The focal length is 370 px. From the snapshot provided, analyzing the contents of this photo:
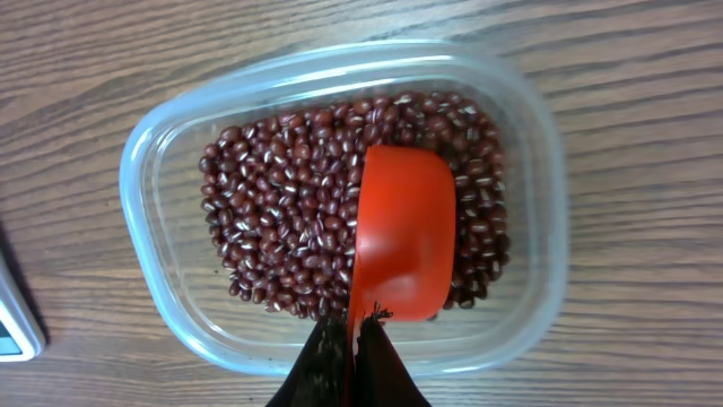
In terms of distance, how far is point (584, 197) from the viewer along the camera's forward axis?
0.177m

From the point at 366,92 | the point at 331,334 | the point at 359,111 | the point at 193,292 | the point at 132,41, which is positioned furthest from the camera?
the point at 193,292

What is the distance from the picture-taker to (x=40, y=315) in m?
0.273

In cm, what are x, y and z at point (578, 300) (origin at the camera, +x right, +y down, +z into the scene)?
(11.6, 5.2, 19.1)

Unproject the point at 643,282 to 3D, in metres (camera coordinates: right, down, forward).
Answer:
(0.143, 0.040, 0.182)

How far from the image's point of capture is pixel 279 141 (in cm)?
15.7

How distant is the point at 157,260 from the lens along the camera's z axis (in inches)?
9.26

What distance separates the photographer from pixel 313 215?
15.9 centimetres

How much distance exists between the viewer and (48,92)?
220 millimetres

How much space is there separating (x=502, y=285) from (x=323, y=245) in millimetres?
103

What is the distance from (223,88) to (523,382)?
0.774 ft

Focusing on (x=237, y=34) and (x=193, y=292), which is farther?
(x=193, y=292)

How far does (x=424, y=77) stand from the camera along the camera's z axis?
175 mm

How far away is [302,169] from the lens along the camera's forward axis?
156 mm

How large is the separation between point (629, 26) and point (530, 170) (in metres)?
0.071

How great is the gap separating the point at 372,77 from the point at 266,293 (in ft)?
0.379

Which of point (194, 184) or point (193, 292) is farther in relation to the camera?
point (193, 292)

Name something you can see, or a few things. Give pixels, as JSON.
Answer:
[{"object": "clear container", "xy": [148, 227]}, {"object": "red scoop", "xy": [406, 231]}]
